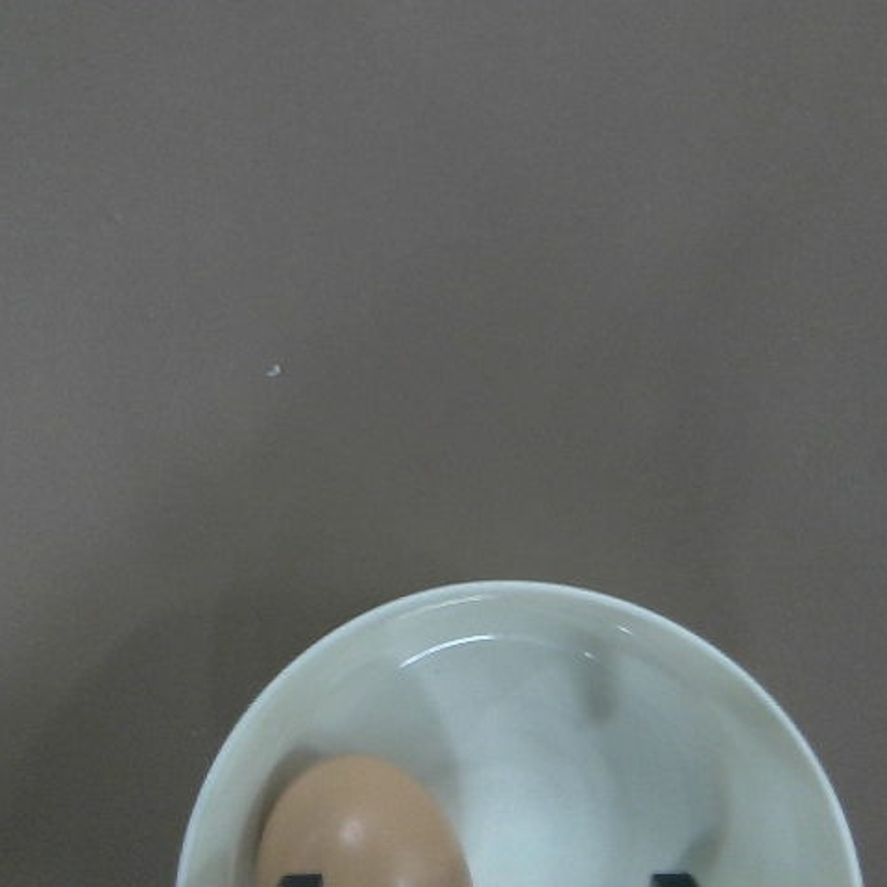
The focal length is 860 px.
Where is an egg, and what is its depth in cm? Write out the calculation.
Position in the image: (357, 823)
Edge pixels: (267, 820), (448, 820)
Size in the image = 448 - 267 = 181 px
True size ≈ 3.5 cm
Depth = focal length × true size / size in the image = 860 × 3.5 / 181 = 16.6 cm
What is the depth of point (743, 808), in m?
0.175
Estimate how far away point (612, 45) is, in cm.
19.6
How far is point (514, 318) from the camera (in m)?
0.195
